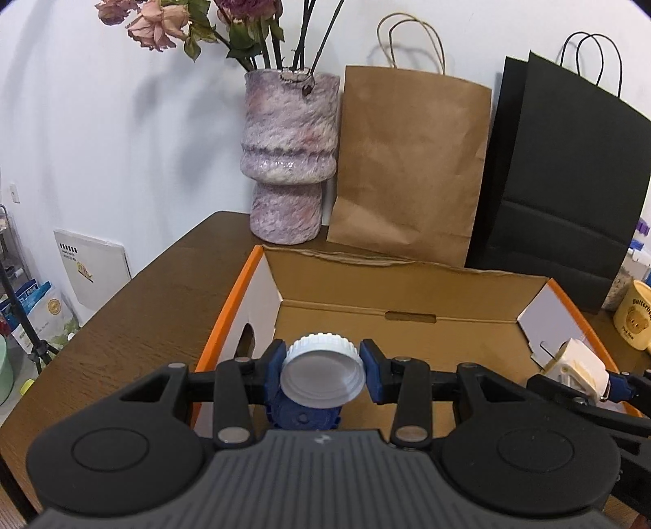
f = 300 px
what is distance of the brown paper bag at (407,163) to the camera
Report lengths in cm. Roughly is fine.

38 centimeters.

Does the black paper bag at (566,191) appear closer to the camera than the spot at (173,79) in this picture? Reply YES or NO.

YES.

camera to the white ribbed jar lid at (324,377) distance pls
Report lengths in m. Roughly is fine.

0.13 meters.

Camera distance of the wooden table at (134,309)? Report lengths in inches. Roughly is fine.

12 inches.

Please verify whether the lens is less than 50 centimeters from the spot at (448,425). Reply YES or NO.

YES.

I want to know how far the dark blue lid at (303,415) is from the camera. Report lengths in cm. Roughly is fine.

16 centimeters.

